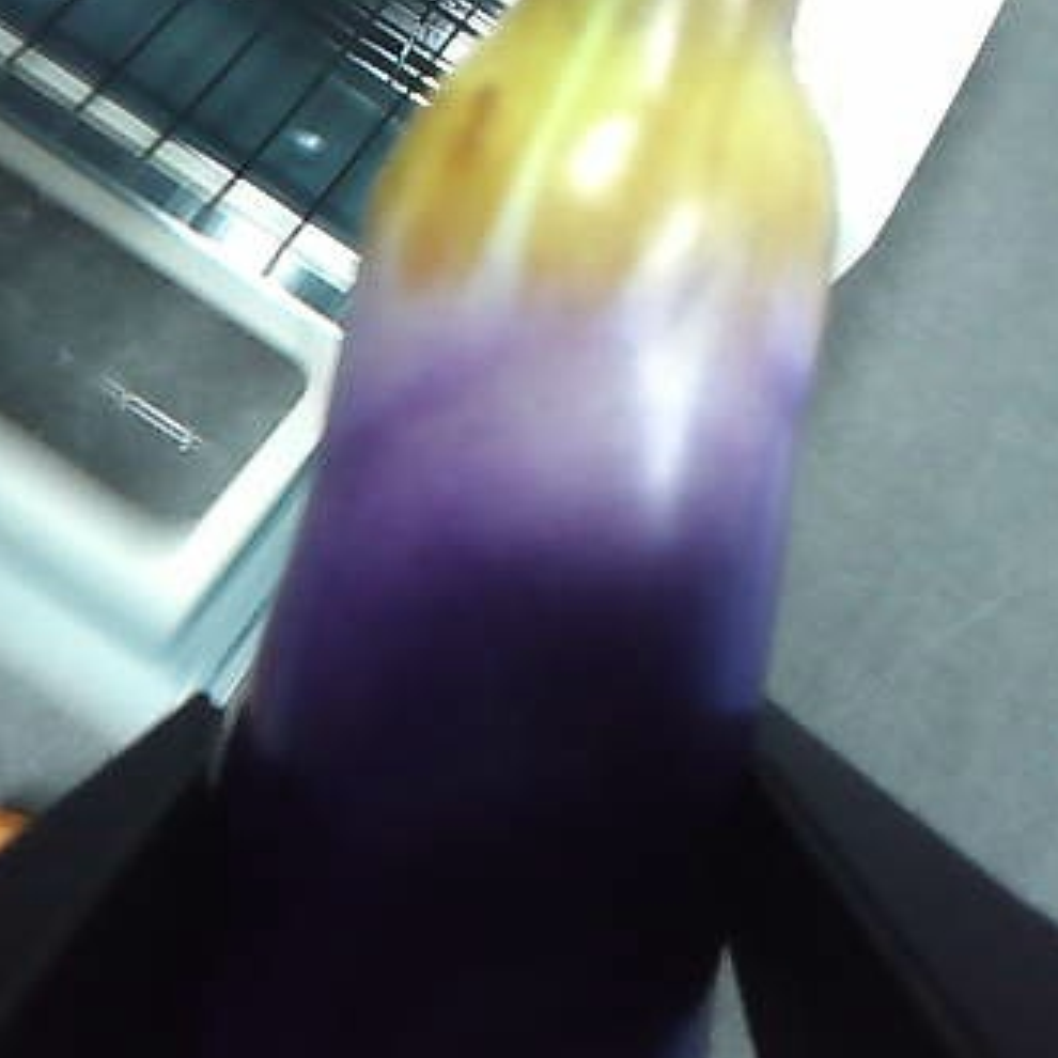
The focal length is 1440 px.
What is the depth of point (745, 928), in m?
0.10
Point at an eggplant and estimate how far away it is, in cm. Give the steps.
Location: (492, 742)
Edge pixels: (324, 437), (787, 506)
Apparent size = √((787 − 324)² + (506 − 437)²) = 468 px
Real size ≈ 3.2 cm
Distance from the camera = focal length × real size / apparent size = 1440 × 3.2 / 468 = 9.8 cm
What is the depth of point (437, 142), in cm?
10.2
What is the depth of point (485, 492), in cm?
9.2
